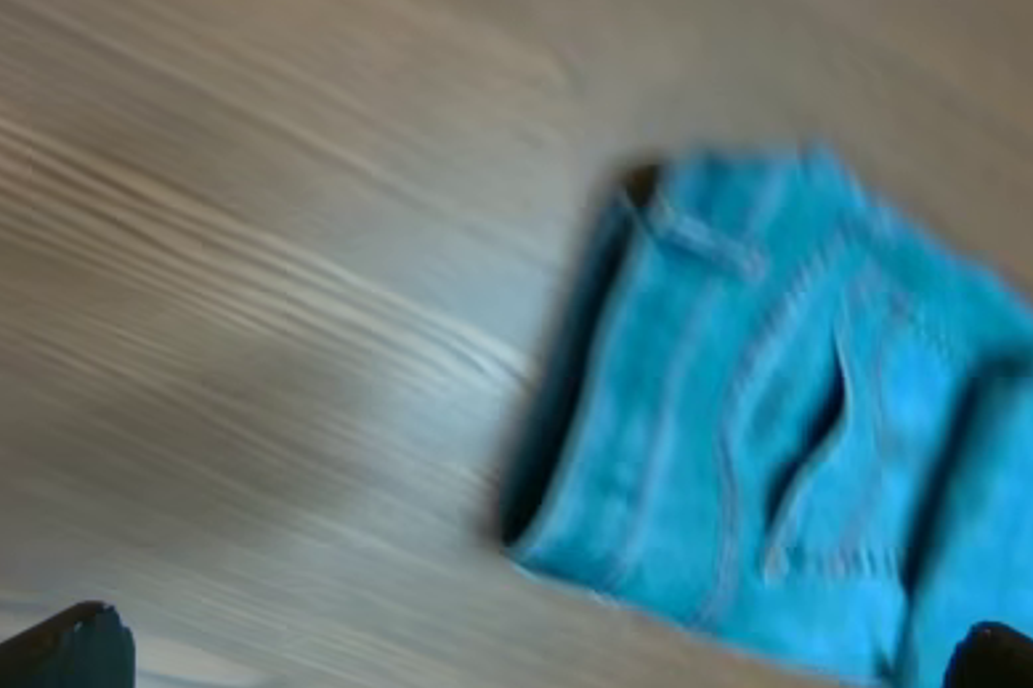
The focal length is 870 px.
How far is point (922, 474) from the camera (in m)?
0.409
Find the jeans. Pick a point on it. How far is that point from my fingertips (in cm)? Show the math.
Where the fingertips would meet: at (535, 653), depth ~ 9.5 cm
Jeans: at (845, 466), depth ~ 38.8 cm
Ahead = object depth - fingertip depth = 38.8 - 9.5 = 29.3 cm
Right of the fingertips ~ 13.7 cm
Down from the fingertips ~ 2.0 cm
Total distance = sqrt(ahead**2 + right**2 + down**2) = sqrt(29.3**2 + 13.7**2 + 2.0**2) = 32.4 cm
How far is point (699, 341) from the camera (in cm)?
35.8
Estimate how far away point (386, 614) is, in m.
0.360
